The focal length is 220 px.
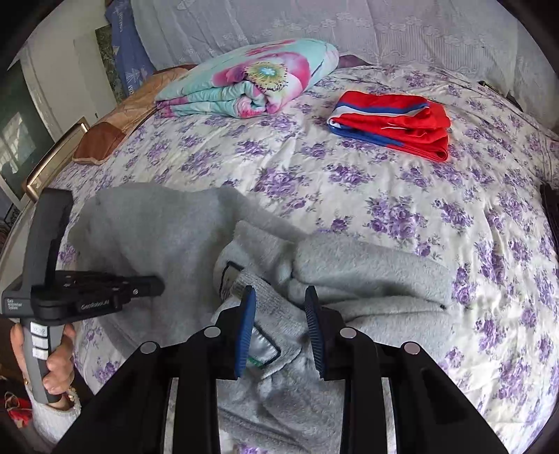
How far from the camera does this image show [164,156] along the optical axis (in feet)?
1.21

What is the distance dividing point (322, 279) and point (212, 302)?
0.354 feet

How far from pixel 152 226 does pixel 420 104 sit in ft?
1.59

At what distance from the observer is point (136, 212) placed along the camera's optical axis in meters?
0.22

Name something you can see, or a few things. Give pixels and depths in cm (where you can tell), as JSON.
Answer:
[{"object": "ribbed cuff", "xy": [275, 314], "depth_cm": 14.8}, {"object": "rolled floral quilt", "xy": [251, 80], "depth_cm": 33.1}, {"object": "bed", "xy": [349, 175], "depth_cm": 28.1}, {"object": "pants", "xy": [366, 265], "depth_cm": 14.8}, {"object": "brown pillow", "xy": [104, 136]}]

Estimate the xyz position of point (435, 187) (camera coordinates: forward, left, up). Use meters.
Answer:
(0.250, -0.227, 0.075)

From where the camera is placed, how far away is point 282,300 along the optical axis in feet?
0.50

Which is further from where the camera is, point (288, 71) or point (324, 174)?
point (288, 71)

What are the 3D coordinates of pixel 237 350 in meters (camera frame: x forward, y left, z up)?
(0.072, 0.016, -0.042)

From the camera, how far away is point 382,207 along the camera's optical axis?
24.5 cm

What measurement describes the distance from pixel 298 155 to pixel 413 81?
0.47 meters

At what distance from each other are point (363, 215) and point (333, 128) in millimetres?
191

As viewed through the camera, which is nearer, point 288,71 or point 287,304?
point 287,304

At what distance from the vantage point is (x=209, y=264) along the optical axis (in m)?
0.21

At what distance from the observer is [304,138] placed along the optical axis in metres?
0.34

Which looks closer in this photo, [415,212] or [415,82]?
[415,212]

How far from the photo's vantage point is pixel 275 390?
0.456 ft

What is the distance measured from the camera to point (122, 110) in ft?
1.55
